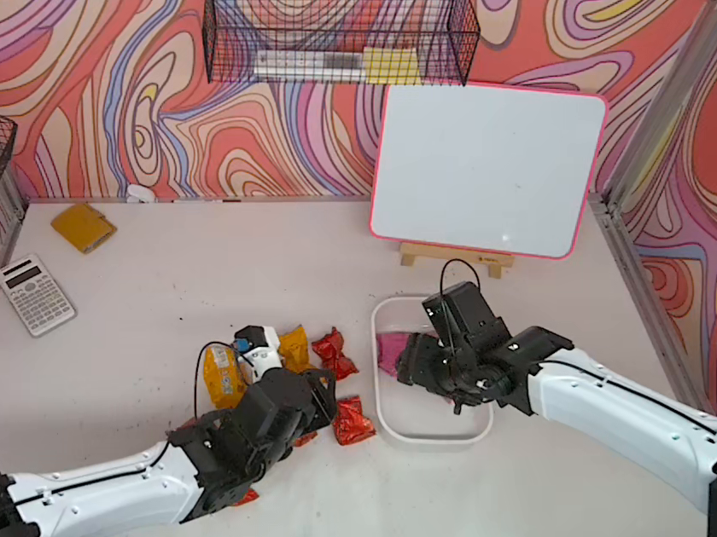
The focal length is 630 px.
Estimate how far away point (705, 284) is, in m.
1.009
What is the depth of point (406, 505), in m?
0.862
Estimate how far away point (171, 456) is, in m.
0.589
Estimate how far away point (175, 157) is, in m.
1.188
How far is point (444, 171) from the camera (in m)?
1.025
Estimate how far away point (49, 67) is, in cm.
104.5
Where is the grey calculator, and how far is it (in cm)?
(32, 292), 106.8 cm
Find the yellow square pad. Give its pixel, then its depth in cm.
(86, 228), 118.0 cm
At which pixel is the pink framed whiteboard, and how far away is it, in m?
(486, 170), 1.027 m
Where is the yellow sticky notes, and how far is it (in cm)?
(386, 65), 83.6 cm
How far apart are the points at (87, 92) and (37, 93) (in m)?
0.085
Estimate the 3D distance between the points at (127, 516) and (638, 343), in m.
0.879
